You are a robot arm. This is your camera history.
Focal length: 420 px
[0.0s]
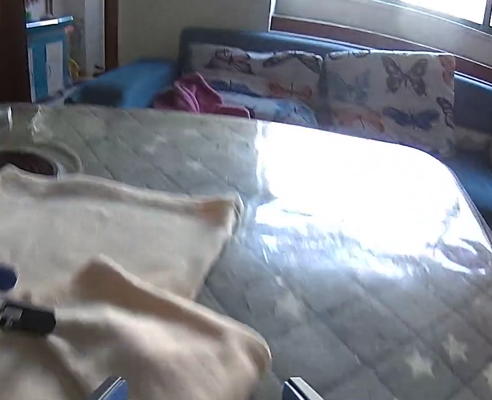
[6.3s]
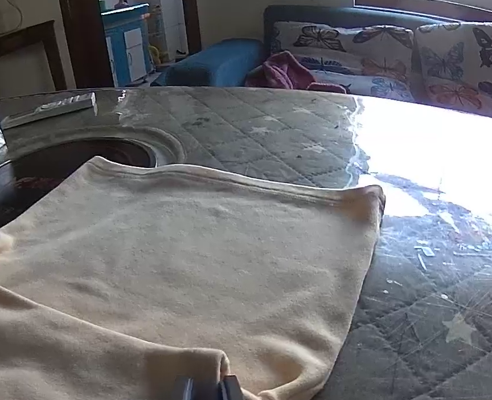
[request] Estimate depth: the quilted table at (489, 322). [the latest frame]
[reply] 21.4 centimetres.
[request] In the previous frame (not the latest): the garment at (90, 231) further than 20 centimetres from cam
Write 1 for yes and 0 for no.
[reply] 1
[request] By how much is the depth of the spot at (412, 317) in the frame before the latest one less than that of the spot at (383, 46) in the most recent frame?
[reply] 136.3 centimetres.
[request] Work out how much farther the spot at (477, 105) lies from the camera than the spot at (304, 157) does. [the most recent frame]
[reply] 114.4 centimetres.
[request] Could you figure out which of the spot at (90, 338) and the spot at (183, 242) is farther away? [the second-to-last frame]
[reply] The spot at (183, 242).
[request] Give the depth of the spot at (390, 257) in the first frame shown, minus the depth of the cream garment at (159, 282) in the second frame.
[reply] 12.0 centimetres.
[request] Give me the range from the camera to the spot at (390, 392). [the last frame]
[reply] 17.9 centimetres.
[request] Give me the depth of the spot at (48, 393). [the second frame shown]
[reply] 15.2 centimetres.
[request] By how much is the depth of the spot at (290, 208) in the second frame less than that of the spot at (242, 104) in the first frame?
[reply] 139.3 centimetres.
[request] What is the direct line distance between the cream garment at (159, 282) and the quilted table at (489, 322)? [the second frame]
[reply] 20.2 centimetres.
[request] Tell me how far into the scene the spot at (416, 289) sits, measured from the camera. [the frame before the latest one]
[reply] 32.9 centimetres.
